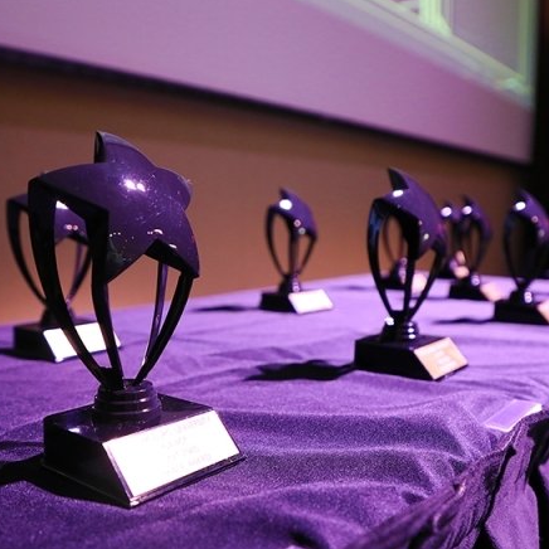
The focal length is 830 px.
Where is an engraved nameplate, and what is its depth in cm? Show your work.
Pixel: (170, 452)
Opposite edges: (116, 467), (228, 435)
Span in pixels = sqrt((228 - 116)**2 + (467 - 435)**2) = 116 px
Actual span ~ 6.8 cm
Depth = focal length * actual span / span in pixels = 830 * 6.8 / 116 = 48.7 cm
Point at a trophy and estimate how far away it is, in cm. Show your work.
Pixel: (126, 407)
Opposite edges: (103, 132), (144, 500)
Span in pixels = sqrt((144 - 103)**2 + (500 - 132)**2) = 370 px
Actual span ~ 21.5 cm
Depth = focal length * actual span / span in pixels = 830 * 21.5 / 370 = 48.2 cm
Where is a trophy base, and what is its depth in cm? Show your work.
Pixel: (139, 451)
Opposite edges: (43, 453), (237, 446)
Span in pixels = sqrt((237 - 43)**2 + (453 - 446)**2) = 194 px
Actual span ~ 11.2 cm
Depth = focal length * actual span / span in pixels = 830 * 11.2 / 194 = 47.9 cm
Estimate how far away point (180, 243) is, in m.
0.488
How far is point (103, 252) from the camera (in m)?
0.461
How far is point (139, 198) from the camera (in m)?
0.472
